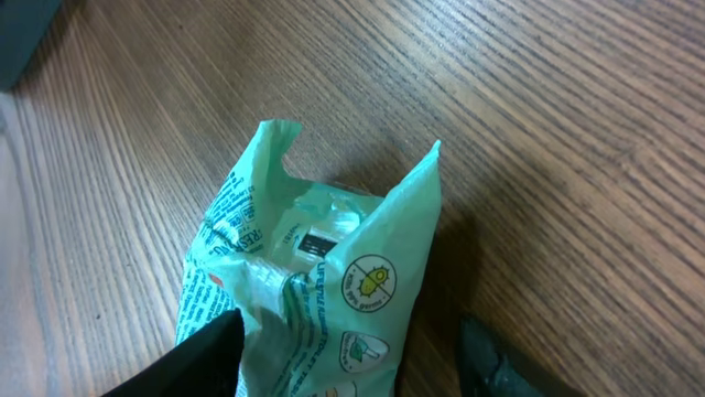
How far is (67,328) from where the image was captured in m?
0.194

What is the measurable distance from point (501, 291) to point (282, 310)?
60 mm

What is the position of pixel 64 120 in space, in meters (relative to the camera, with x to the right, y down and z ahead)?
(-0.184, -0.049, 0.228)

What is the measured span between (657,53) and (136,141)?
0.702 ft

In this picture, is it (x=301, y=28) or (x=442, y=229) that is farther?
(x=301, y=28)

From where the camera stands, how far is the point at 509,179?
10.1 cm

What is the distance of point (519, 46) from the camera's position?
10.5 cm

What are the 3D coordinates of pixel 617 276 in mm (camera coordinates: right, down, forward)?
(66, 19, 87)

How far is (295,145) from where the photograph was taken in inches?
5.43

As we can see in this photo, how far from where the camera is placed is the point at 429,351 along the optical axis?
0.344ft

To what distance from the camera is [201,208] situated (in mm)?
158

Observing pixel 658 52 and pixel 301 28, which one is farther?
pixel 301 28

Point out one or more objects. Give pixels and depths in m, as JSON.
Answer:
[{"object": "crumpled green packet", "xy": [303, 291], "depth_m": 0.076}]

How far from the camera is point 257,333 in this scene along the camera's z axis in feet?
0.279

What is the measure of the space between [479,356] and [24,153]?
314mm

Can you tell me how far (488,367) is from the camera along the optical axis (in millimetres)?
73

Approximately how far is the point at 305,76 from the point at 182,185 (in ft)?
0.255

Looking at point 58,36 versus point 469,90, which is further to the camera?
point 58,36
